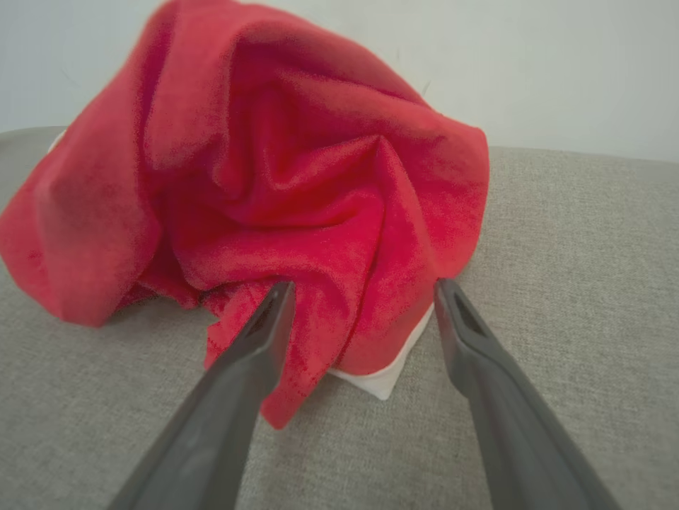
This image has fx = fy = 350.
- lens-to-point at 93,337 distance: 16.3 cm
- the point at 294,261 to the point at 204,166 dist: 3.7 cm
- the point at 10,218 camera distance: 16.2 cm
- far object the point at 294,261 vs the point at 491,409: the point at 294,261
